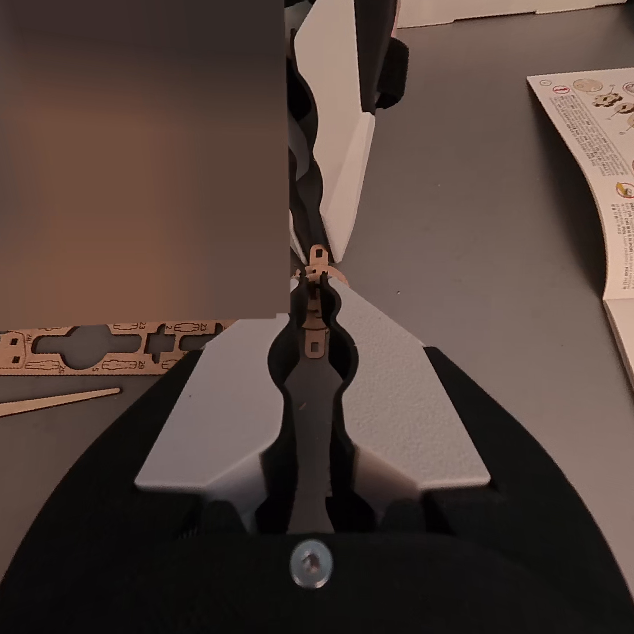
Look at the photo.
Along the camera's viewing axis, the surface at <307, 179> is 19.6cm out.
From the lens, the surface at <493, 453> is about 7.0cm away.
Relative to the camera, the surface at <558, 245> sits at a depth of 17.7cm.
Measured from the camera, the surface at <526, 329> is 16.3cm away.
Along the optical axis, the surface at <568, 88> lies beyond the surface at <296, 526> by 6.4cm.
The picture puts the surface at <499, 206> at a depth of 18.7cm.
